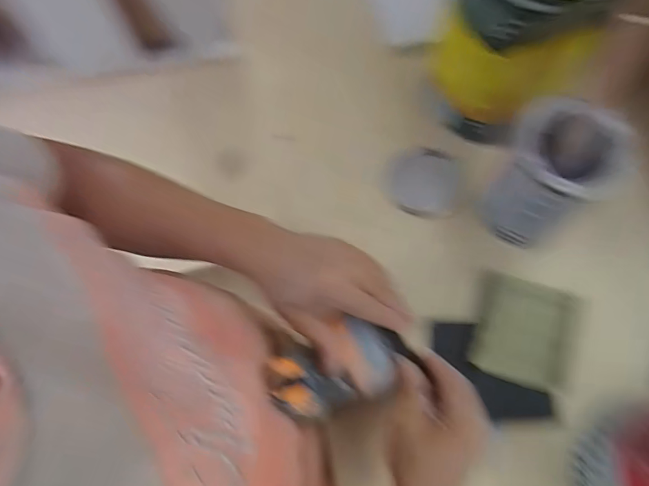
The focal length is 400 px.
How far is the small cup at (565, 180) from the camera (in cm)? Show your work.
Edge pixels: (588, 103), (517, 246)
Physical size ≈ 17.0 cm
Size in pixels = √((588 − 517)² + (246 − 103)²) = 160 px
Depth = focal length × physical size / size in pixels = 400 × 17.0 / 160 = 42.5 cm
